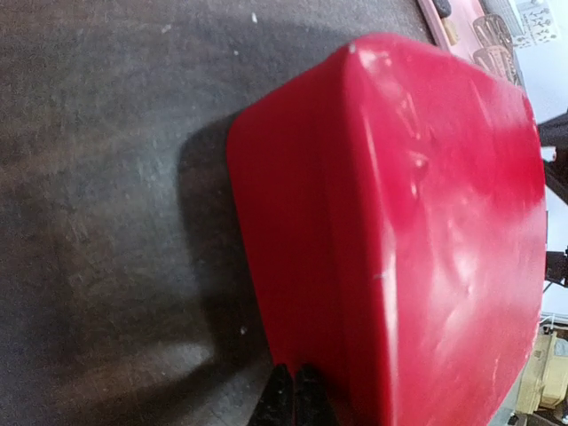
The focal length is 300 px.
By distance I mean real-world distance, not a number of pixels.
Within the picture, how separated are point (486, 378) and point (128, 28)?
0.199 m

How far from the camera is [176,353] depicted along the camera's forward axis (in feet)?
0.295

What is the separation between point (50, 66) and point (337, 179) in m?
0.093

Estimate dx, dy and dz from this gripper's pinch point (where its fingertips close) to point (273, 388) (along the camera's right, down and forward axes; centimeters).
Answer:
(-0.6, -0.6, -1.8)

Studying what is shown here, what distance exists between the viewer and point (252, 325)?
0.108 meters

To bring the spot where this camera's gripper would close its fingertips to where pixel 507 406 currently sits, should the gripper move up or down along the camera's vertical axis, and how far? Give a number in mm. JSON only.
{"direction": "down", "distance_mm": 371}

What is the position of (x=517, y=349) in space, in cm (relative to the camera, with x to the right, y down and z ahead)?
(13.4, 7.5, 13.2)

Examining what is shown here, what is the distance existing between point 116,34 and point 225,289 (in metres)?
0.097

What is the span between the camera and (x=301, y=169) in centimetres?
6.7

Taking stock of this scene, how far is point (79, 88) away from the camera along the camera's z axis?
0.230 ft

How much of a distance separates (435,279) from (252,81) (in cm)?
9.4

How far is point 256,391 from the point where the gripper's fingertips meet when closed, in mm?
27

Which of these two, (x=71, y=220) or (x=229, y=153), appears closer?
(x=71, y=220)

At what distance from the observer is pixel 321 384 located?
0.258ft

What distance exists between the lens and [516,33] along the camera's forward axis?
288 mm

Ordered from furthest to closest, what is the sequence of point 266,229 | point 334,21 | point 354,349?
1. point 334,21
2. point 266,229
3. point 354,349

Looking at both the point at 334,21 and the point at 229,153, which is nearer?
the point at 229,153

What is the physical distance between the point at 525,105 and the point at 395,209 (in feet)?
0.472

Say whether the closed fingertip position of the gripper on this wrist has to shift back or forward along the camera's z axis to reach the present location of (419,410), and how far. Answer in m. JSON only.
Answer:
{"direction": "back", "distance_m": 0.026}

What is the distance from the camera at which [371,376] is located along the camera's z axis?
2.34 inches

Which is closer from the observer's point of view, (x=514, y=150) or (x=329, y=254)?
(x=329, y=254)

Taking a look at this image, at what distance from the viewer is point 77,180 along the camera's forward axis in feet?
0.237

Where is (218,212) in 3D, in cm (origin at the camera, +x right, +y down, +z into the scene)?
(-2.5, -0.3, 10.0)

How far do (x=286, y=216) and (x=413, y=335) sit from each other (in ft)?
0.141

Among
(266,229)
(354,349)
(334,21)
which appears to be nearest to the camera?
(354,349)

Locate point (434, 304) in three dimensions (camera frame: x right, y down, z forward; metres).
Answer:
(0.035, 0.020, 0.066)

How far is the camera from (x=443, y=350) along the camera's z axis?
0.233ft
